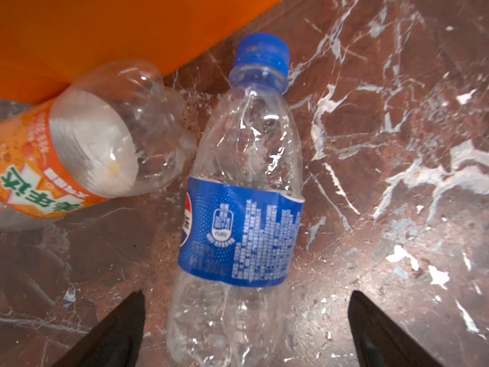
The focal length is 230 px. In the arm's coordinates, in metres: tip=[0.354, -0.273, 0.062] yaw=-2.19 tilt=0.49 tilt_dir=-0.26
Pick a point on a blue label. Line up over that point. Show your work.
Blue label: pixel (241, 224)
Spot straight below the gripper: (247, 296)
Offset right in the picture ~ -0.002 m
Offset up in the picture ~ 0.030 m
Picture right, in the arm's axes = (cos(yaw), sin(yaw)) = (cos(-2.19), sin(-2.19)) = (-0.580, -0.814)
Picture up, in the arm's axes = (-sin(yaw), cos(yaw)) = (0.814, -0.580)
Move = offset right * picture right + offset up * picture up = -0.002 * (-0.580, -0.814) + 0.030 * (0.814, -0.580) = (0.026, -0.016) m
Goal = tip + move = (0.354, -0.273) + (0.026, -0.016) = (0.380, -0.289) m
Distance to move = sqrt(0.026**2 + (-0.016)**2) = 0.031 m
Lined up before the move (within 0.02 m)? 0.031 >= 0.02, so no
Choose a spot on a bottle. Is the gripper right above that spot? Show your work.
Bottle: pixel (103, 144)
Spot straight below the gripper: (247, 296)
Offset right in the picture ~ -0.064 m
Offset up in the picture ~ 0.065 m
Picture right, in the arm's axes = (cos(yaw), sin(yaw)) = (cos(-2.19), sin(-2.19)) = (-0.580, -0.814)
Picture up, in the arm's axes = (-sin(yaw), cos(yaw)) = (0.814, -0.580)
Move = offset right * picture right + offset up * picture up = -0.064 * (-0.580, -0.814) + 0.065 * (0.814, -0.580) = (0.090, 0.014) m
Goal = tip + move = (0.354, -0.273) + (0.090, 0.014) = (0.444, -0.259) m
Distance to move = sqrt(0.090**2 + 0.014**2) = 0.091 m
Lined up (within 0.02 m)? 0.091 >= 0.02, so no
